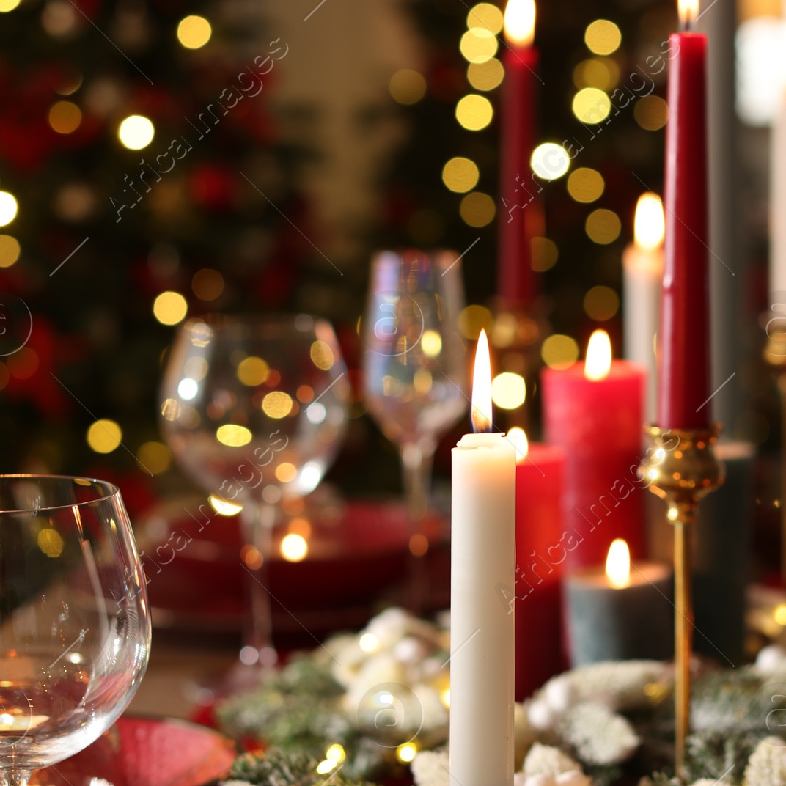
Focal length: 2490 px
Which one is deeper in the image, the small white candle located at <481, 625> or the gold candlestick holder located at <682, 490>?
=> the gold candlestick holder
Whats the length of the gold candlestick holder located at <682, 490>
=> 15 centimeters
